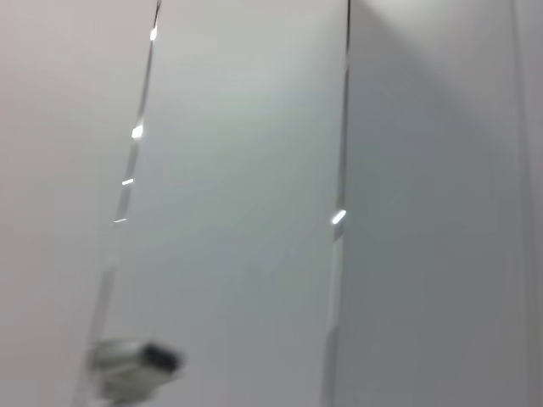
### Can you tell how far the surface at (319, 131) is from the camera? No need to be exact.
about 1007mm

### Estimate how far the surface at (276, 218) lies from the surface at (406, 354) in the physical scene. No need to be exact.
about 329mm

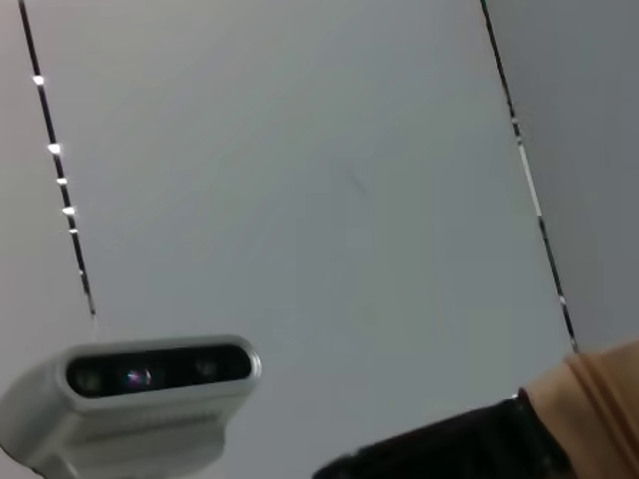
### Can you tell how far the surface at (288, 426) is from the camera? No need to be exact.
about 767mm

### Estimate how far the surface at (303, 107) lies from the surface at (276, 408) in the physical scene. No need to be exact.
about 269mm

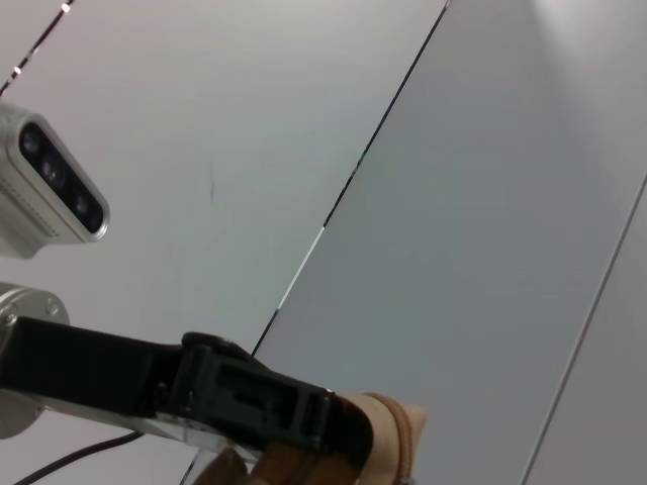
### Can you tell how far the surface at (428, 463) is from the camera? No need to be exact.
about 568mm

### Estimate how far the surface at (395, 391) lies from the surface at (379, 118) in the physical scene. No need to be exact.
about 416mm

